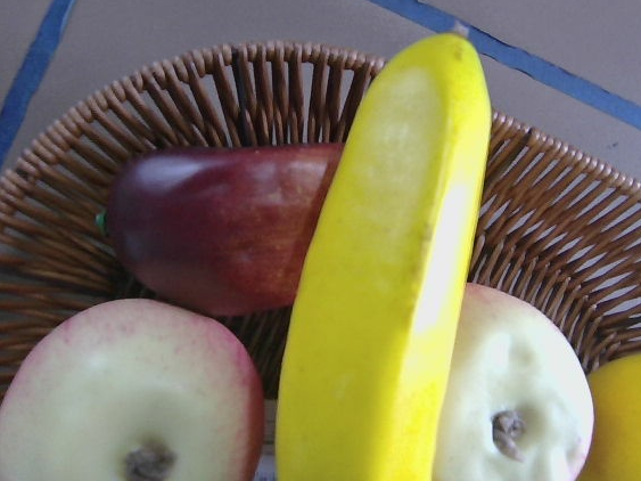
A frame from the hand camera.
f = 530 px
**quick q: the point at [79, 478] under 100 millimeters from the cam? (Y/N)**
N.

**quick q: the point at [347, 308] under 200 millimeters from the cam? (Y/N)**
Y.

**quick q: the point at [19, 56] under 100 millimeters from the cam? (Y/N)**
N.

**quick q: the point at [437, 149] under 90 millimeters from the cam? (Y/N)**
N.

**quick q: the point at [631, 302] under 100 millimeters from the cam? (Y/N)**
N.

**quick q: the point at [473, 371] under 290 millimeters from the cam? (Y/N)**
Y.

